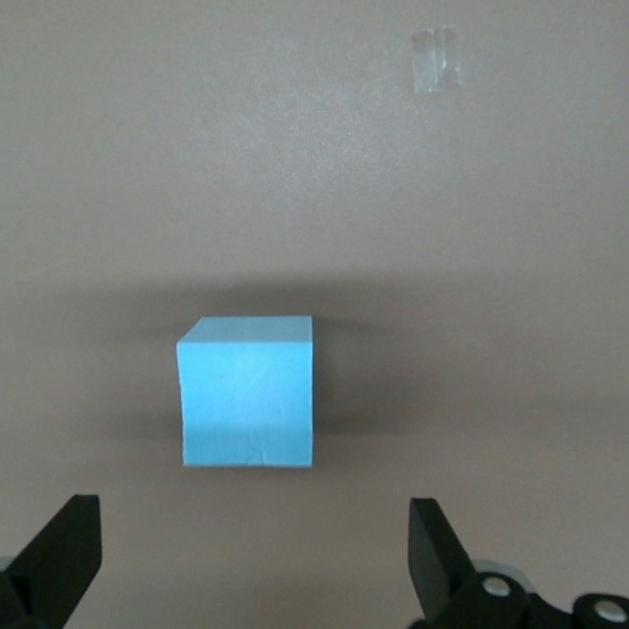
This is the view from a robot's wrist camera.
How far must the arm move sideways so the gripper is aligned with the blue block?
9 mm left
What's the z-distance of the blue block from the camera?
234 mm
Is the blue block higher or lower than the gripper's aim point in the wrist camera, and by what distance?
30 mm up
